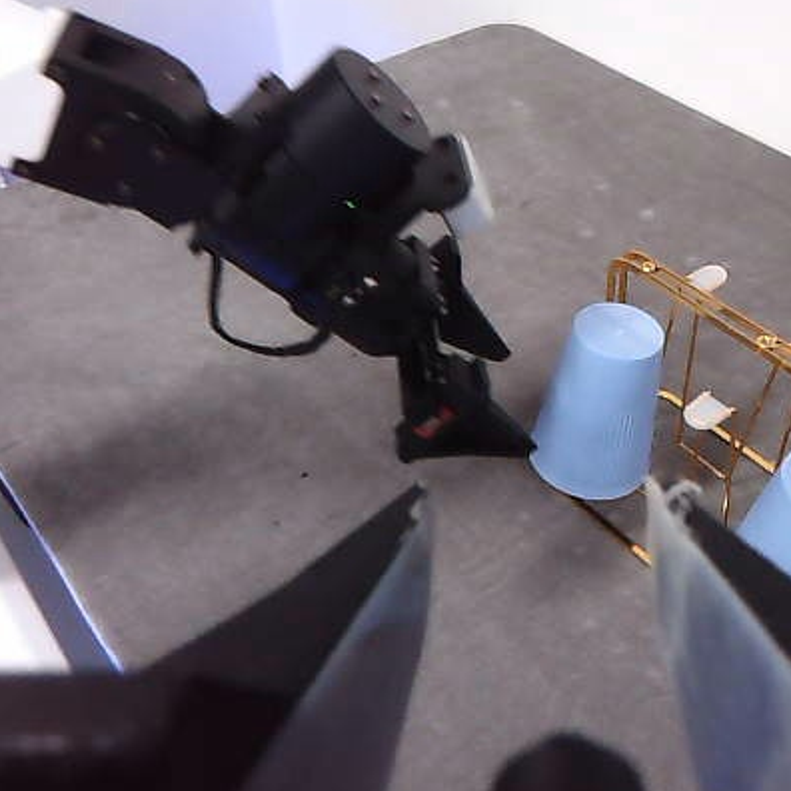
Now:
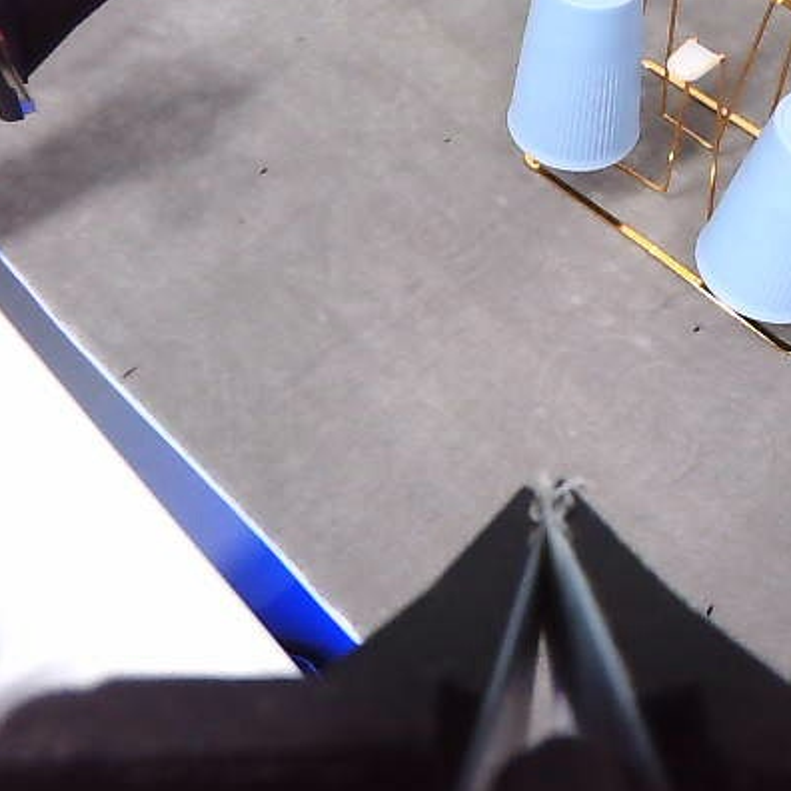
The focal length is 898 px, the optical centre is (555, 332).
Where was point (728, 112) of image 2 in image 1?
[740, 445]
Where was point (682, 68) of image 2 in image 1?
[696, 418]
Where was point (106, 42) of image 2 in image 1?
[180, 349]
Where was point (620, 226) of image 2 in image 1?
[634, 548]
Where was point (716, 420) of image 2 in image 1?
hidden
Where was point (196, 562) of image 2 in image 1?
out of view
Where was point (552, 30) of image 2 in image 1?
[581, 375]
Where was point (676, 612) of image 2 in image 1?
on the gripper
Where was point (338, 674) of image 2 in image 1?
on the gripper
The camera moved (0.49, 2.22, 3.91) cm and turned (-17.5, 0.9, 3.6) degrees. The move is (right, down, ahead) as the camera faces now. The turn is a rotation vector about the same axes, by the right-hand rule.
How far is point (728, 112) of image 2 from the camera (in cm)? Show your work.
Same point in image 1: (740, 445)
Lens distortion: small
Corrected for the turn = (740, 445) rotated by (17.5, -0.9, -3.6) degrees = (725, 157)
Shift in y = 157 − 112 = 45 px
Pixels from centre = 157 − 332 = -175 px
Depth = (focal length × move down − pixels from centre × move ahead) / shift = (898 × 2.22 − (-175) × 3.91) / 45 = (1993.56 − (-684.25)) / 45 = 2677.81 / 45 = 59.5 cm
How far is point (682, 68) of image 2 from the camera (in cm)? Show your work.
Same point in image 1: (696, 418)
Lens distortion: small
Corrected for the turn = (696, 418) rotated by (17.5, -0.9, -3.6) degrees = (680, 132)
Shift in y = 132 − 68 = 64 px
Pixels from centre = 132 − 332 = -200 px
Depth = (focal length × move down − pixels from centre × move ahead) / shift = (898 × 2.22 − (-200) × 3.91) / 64 = (1993.56 − (-782)) / 64 = 2775.56 / 64 = 43.4 cm
